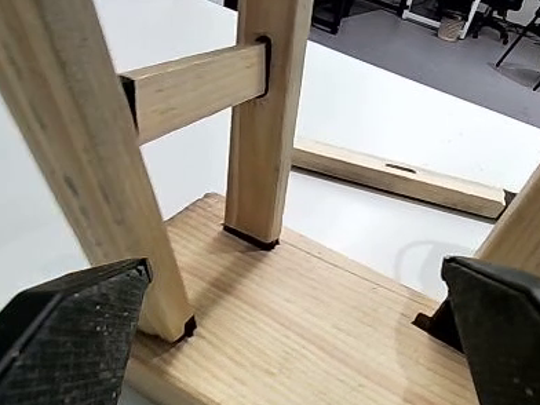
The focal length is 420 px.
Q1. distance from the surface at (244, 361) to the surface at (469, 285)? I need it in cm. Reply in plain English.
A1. I get 14.4 centimeters.

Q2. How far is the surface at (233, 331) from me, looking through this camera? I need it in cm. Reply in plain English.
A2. That's 21.8 centimeters.

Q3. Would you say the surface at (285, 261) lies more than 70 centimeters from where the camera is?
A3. no

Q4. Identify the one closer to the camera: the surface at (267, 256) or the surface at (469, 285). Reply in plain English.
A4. The surface at (469, 285) is nearer the lens.

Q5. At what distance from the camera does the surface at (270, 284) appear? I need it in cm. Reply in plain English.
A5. Its depth is about 25.5 centimeters.

